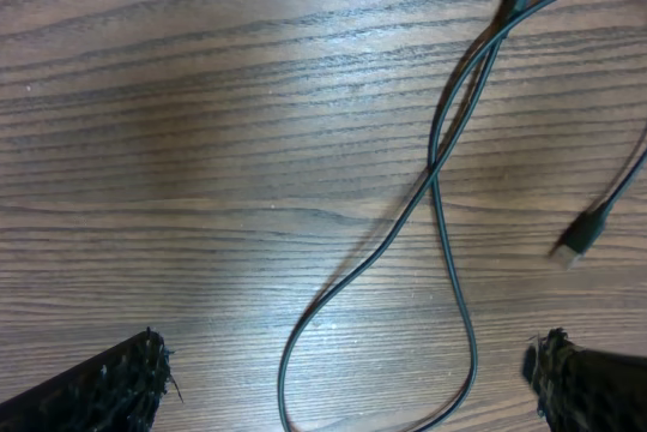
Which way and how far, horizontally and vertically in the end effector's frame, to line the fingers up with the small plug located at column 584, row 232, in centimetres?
It's 14.7 cm to the right and 4.7 cm down in the gripper's frame.
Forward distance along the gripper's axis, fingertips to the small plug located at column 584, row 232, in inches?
5.9 in.
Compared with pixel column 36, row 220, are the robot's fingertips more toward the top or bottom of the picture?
The robot's fingertips are closer to the bottom edge than pixel column 36, row 220.
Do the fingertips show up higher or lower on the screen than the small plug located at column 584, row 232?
In the picture, the fingertips appear lower than the small plug located at column 584, row 232.
